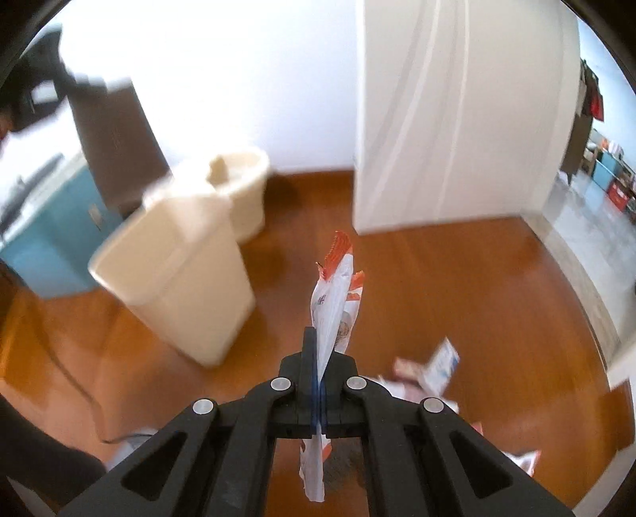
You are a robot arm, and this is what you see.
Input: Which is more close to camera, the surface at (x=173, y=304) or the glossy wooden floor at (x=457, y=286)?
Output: The surface at (x=173, y=304)
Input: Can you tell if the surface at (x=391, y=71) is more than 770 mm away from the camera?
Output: No
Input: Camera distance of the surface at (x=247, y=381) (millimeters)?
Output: About 396 mm
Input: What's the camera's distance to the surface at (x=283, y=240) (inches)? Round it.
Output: About 24 in
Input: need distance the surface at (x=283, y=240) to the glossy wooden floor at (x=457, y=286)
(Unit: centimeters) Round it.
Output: About 45 cm
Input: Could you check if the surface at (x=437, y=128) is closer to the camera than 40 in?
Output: Yes
